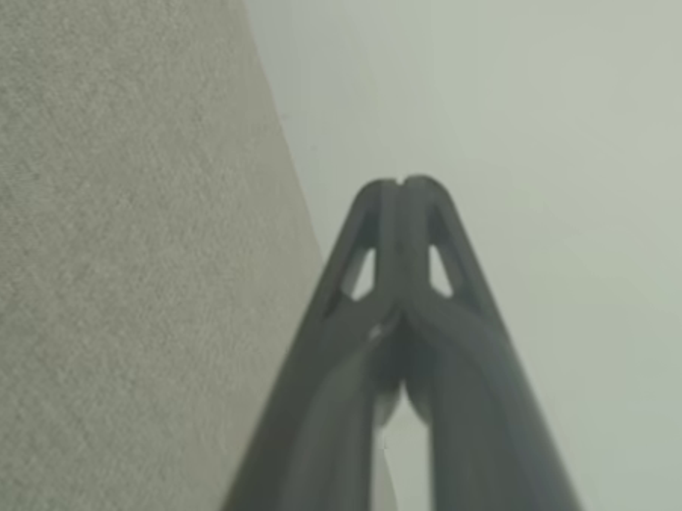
<question>Does the gap between the lens and the surface at (52, 209) exceed 100 millimeters? Reply YES or NO.</question>
<answer>YES</answer>
<question>What distance separates the surface at (141, 266) from the camera?</question>
<answer>Approx. 277 millimeters</answer>
<question>How far is the surface at (52, 209) to the surface at (635, 145)?</question>
<answer>Approx. 565 millimeters</answer>
<question>Not the pixel distance, the real one: how far is the surface at (158, 493) from the surface at (210, 88)?</question>
<answer>Approx. 169 millimeters</answer>
